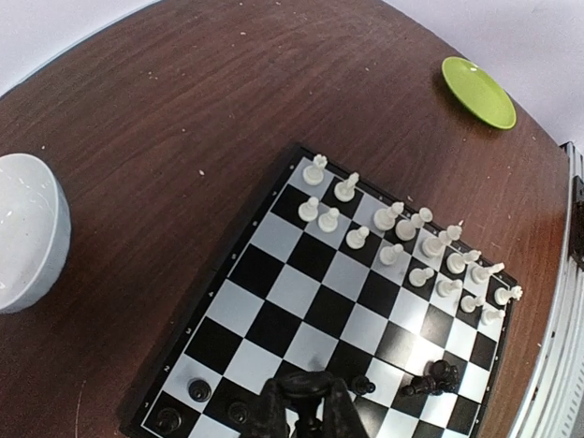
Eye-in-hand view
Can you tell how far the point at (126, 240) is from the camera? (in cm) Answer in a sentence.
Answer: Its depth is about 23.6 centimeters.
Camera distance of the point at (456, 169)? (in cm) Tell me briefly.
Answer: Maybe 34.5 centimeters.
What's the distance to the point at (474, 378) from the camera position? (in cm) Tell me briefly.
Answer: Close to 22.8 centimeters.
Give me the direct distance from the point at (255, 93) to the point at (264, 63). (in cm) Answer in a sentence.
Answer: It comes to 5.7 centimeters.
